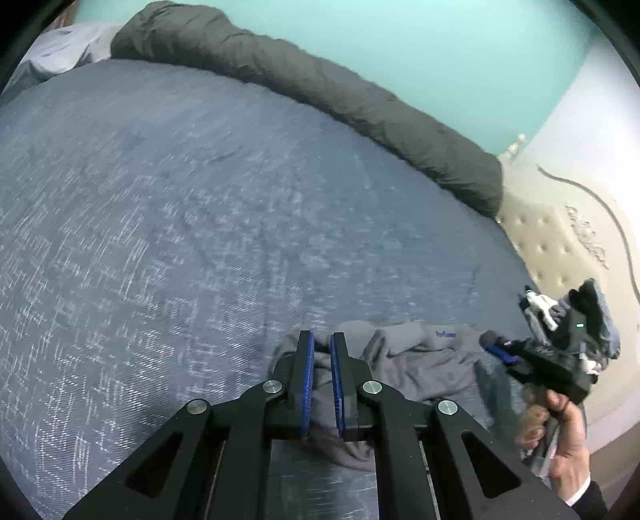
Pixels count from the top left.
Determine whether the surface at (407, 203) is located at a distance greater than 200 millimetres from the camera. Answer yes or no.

Yes.

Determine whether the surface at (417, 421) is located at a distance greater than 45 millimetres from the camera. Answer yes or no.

Yes.

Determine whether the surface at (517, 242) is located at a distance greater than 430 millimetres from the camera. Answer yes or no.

Yes.

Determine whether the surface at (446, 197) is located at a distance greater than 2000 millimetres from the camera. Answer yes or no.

No.

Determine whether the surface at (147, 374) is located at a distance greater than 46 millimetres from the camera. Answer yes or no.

Yes.

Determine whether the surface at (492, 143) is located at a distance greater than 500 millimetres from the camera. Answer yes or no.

Yes.

